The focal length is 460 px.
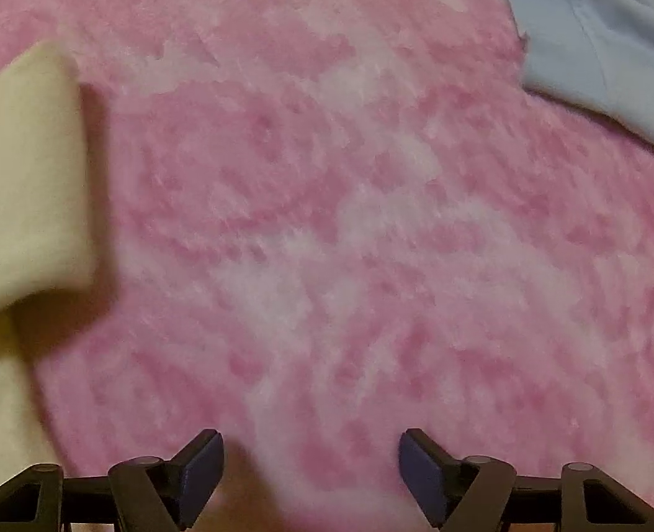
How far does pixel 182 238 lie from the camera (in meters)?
0.19

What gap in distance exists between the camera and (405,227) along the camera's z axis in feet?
0.64

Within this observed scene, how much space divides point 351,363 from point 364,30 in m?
0.21

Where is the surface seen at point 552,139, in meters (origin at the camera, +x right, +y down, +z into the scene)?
(0.117, -0.069, 0.216)

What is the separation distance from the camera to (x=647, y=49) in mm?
252

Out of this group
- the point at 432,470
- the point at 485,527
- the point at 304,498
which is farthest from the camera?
the point at 304,498

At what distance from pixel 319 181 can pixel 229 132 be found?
0.180 feet

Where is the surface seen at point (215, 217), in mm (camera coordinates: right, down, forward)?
(-48, -22, 198)

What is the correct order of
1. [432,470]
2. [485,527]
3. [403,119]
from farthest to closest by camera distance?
[403,119] > [432,470] > [485,527]

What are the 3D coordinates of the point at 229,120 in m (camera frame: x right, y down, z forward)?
(-0.048, -0.075, 0.225)

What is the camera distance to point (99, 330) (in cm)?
17.5

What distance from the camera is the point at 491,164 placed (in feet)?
0.68

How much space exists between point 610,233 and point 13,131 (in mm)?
323

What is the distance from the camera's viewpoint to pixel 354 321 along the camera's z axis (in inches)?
6.93

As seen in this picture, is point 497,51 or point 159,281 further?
point 497,51

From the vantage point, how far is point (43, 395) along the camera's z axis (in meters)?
0.16

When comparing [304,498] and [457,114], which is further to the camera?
[457,114]

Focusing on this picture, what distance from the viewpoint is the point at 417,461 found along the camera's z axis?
109 millimetres

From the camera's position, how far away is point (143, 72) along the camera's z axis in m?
0.25

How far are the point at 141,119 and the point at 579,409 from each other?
251 millimetres

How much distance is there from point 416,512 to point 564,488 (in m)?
0.09

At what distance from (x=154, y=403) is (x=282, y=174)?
113mm

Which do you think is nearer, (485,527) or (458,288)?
(485,527)
